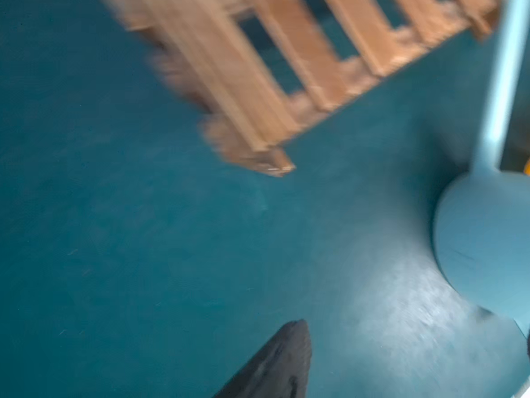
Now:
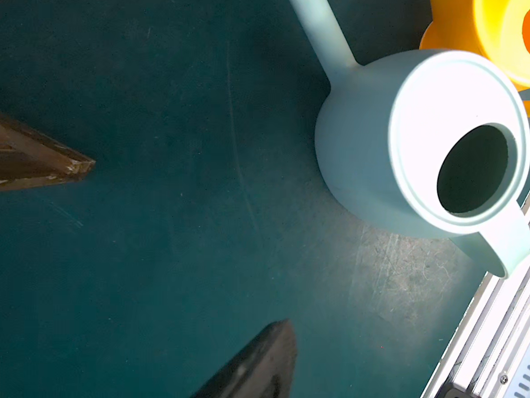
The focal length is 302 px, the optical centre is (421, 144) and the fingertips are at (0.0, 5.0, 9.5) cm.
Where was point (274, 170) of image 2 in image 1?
[402, 217]
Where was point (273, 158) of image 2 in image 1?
[404, 208]
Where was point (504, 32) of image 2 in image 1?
out of view
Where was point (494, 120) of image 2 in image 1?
out of view
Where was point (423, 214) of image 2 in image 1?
out of view
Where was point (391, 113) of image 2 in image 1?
out of view
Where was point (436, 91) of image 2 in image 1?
out of view
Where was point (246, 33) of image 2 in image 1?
[417, 117]
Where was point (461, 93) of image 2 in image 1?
out of view
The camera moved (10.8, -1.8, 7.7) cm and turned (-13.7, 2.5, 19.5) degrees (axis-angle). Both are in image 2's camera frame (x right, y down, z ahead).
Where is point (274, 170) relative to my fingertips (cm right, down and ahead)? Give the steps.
Same point in image 1: (402, 217)
Lens distortion: small
Without the rotation = (402, 217) rotated by (13.7, -2.5, -19.5) degrees = (402, 149)
Shift in x = 402 - 274 = 128 px
Pixels from centre = 402 - 421 = -19 px
Depth = (focal length × move right - pixels from centre × move ahead) / shift = (302 × 10.8 - (-19) × 7.7) / 128 = (3261.6 - (-146.3)) / 128 = 3407.9 / 128 = 26.6 cm
Right of the camera ≈ -13.0 cm
Down from the camera ≈ 2.1 cm
Offset = (right, down, depth) - fingertips = (-13.0, 2.1, 26.6) - (0.0, 5.0, 9.5) = (-13.0, -2.9, 17.1) cm
Between the fingers? no
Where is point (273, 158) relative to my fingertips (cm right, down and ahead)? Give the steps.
Same point in image 1: (404, 208)
Lens distortion: small
Without the rotation = (404, 208) rotated by (13.7, -2.5, -19.5) degrees = (401, 140)
Shift in x = 401 - 273 = 128 px
Pixels from centre = 401 - 421 = -20 px
Depth = (focal length × move right - pixels from centre × move ahead) / shift = (302 × 10.8 - (-20) × 7.7) / 128 = (3261.6 - (-154)) / 128 = 3415.6 / 128 = 26.7 cm
Right of the camera = (x - centre x) × depth / focal length = (273 - 421) × 26.7 / 302 = -13.1 cm
Down from the camera = (y - centre y) × depth / focal length = (158 - 144) × 26.7 / 302 = 1.2 cm
Offset = (right, down, depth) - fingertips = (-13.1, 1.2, 26.7) - (0.0, 5.0, 9.5) = (-13.1, -3.8, 17.2) cm
Between the fingers? no
